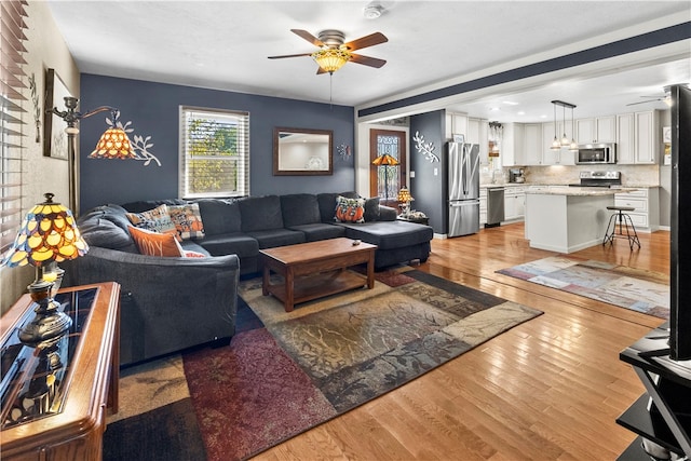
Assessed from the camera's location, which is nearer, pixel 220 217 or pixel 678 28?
pixel 678 28

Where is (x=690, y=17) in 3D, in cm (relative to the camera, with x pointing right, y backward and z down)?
(280, -294, -173)

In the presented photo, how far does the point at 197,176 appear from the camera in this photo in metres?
5.22

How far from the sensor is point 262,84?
5074 mm

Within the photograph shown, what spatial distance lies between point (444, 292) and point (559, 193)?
9.82 feet

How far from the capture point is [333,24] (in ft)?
10.3

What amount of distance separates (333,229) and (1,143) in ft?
12.2

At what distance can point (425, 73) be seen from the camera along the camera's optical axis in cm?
468

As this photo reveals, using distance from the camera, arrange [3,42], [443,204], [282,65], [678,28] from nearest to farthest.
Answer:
[3,42], [678,28], [282,65], [443,204]

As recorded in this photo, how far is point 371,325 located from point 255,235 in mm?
2211

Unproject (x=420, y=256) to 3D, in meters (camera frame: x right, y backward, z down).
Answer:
(1.03, -4.99, 0.36)

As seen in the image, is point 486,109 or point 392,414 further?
point 486,109

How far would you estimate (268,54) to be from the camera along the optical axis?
3.88m

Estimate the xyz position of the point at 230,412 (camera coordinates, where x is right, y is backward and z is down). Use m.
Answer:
(-0.61, -1.92, 0.97)

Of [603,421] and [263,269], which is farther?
[263,269]

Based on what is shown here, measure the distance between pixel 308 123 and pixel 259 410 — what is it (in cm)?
506

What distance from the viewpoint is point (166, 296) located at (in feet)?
7.73

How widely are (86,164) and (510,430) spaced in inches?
202

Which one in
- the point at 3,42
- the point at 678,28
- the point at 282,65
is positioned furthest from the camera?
the point at 282,65

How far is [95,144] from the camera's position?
449cm

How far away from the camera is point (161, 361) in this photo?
246 centimetres

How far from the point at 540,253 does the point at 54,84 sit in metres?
6.12

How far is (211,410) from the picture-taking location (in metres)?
1.94
